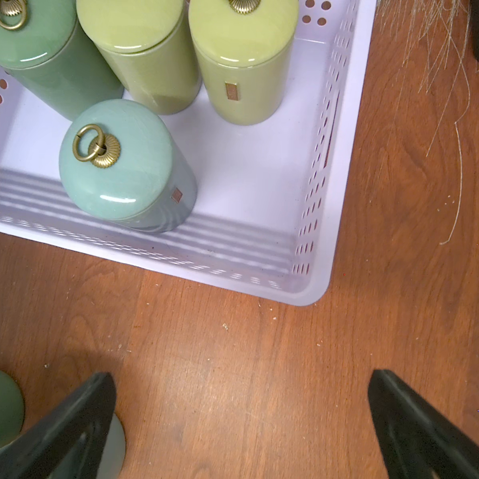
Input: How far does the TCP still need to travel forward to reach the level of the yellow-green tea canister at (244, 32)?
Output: Roughly 0.158 meters.
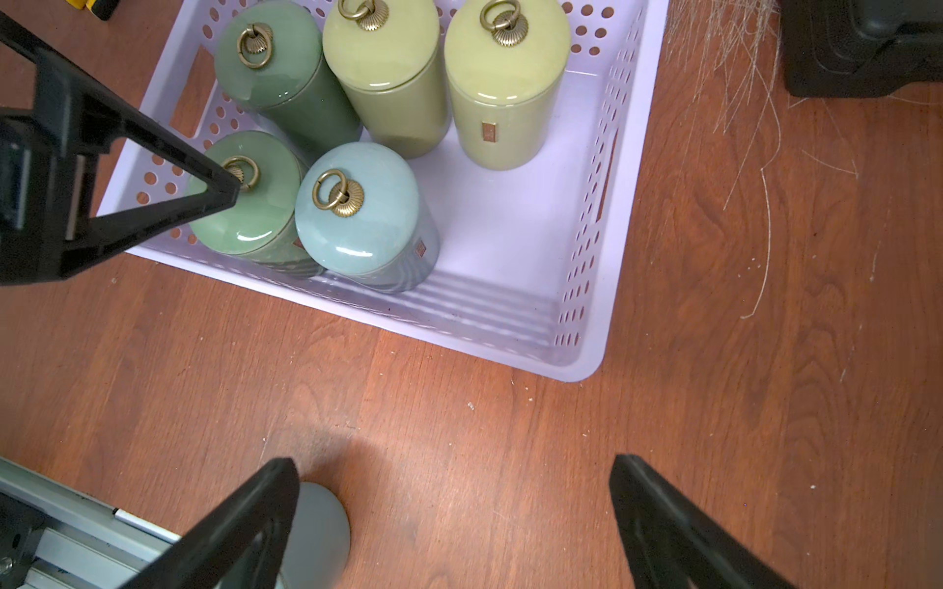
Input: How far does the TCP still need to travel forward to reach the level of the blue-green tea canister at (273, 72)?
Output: Roughly 0.193 meters.
